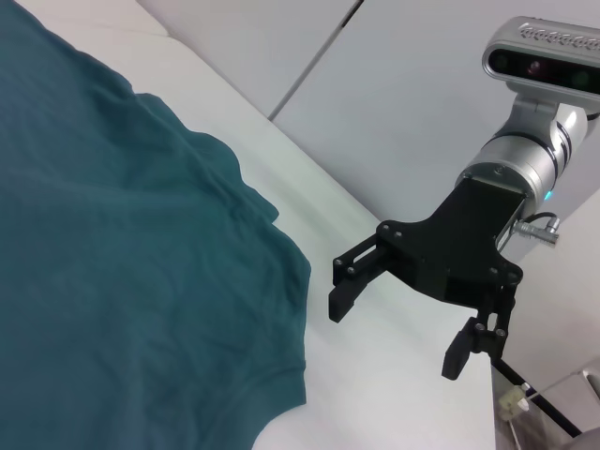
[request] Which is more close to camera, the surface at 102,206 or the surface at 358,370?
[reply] It looks like the surface at 102,206 is nearer.
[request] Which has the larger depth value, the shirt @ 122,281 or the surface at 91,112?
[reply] I think the surface at 91,112.
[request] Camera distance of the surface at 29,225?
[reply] I'd say 31.8 cm.
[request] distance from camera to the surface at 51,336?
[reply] Roughly 27.7 cm from the viewpoint.
